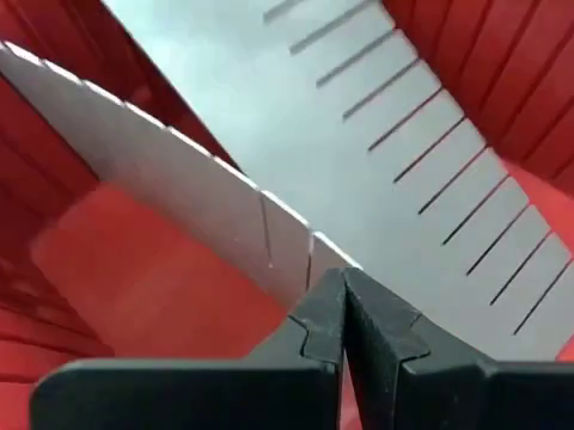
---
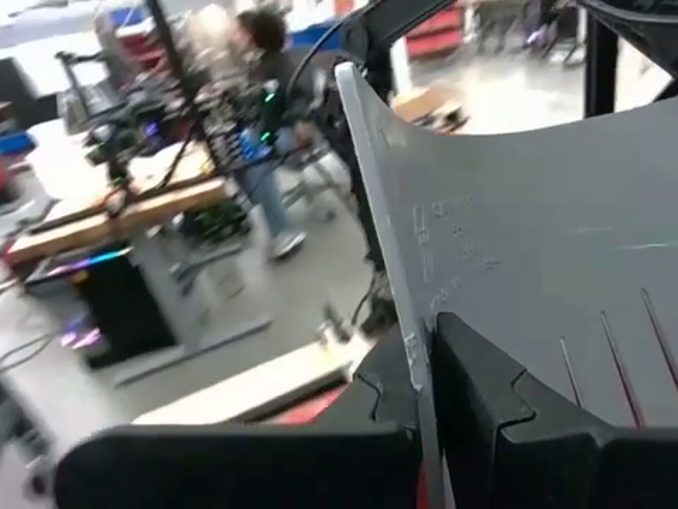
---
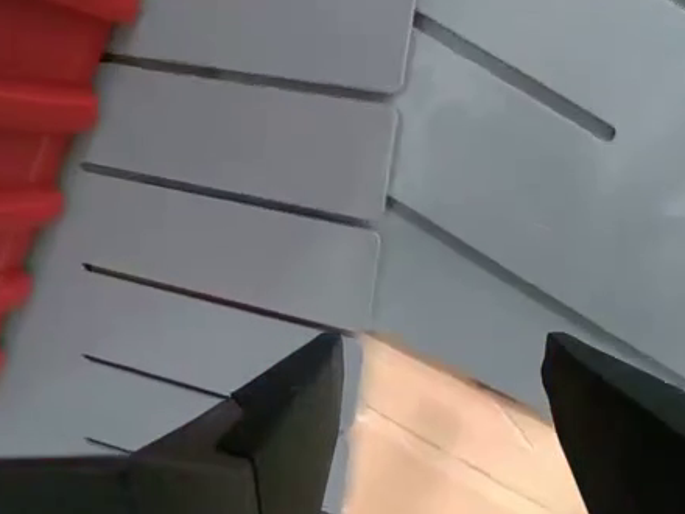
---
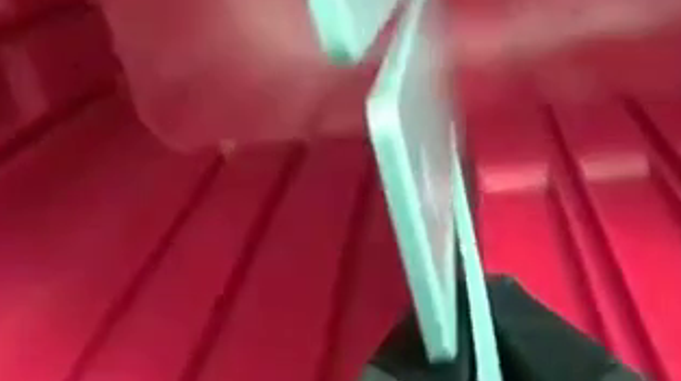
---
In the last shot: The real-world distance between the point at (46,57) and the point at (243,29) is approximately 68 mm.
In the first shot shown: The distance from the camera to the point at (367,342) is 74 mm.
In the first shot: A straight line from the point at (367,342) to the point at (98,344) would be 288 mm long.
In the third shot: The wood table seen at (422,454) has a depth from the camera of 142 mm.
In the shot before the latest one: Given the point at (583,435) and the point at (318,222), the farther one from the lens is the point at (318,222).
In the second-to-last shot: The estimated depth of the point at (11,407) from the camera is 183 mm.
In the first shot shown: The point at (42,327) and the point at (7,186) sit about 143 mm from each other.
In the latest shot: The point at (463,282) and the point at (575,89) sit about 183 mm from each other.
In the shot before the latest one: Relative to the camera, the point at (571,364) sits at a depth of 87 mm.
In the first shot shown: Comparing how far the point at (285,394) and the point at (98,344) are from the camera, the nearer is the point at (285,394).
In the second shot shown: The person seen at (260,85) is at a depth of 1971 mm.
